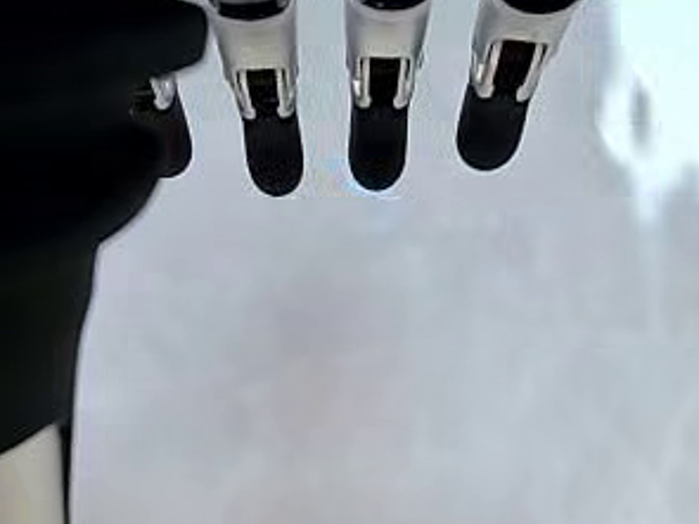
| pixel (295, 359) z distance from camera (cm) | 48.1 |
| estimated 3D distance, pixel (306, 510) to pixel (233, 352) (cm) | 11.5 |
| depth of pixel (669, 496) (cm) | 43.6 |
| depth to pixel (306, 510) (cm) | 47.2 |
